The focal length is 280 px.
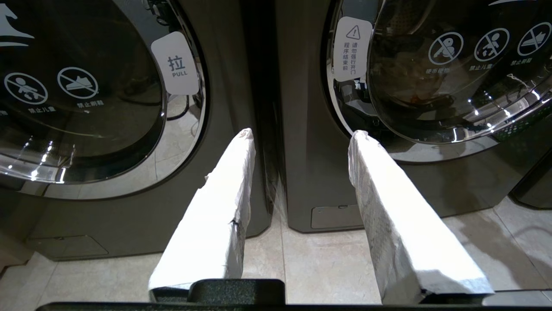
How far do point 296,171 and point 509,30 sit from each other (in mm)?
447

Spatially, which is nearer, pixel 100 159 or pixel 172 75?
pixel 172 75

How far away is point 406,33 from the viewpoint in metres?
0.421

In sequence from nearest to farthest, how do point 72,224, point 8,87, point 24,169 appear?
point 8,87, point 24,169, point 72,224

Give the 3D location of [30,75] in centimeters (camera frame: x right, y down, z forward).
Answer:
(-36.8, -12.1, 41.1)

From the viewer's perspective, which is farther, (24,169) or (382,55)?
(24,169)

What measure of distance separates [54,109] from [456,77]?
2.246ft

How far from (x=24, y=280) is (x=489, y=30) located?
1269 mm

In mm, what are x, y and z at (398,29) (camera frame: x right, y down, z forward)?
(181, -191, 414)

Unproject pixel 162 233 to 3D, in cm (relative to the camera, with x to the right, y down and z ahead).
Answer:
(-30.8, 20.5, 74.6)

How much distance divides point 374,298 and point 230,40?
695 millimetres

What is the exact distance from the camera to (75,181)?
1.817ft

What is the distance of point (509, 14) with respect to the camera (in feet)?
1.367

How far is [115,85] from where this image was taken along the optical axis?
17.23 inches

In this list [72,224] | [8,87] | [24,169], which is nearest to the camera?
[8,87]

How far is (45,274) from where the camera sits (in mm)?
815

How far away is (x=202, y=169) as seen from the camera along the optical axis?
1.956 ft

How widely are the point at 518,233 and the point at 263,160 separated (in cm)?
77.6

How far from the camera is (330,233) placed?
0.848m

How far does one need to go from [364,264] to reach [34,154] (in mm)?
808

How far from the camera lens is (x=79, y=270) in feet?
2.682

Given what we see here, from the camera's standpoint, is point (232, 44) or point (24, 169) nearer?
point (232, 44)

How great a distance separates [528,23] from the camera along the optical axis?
430mm
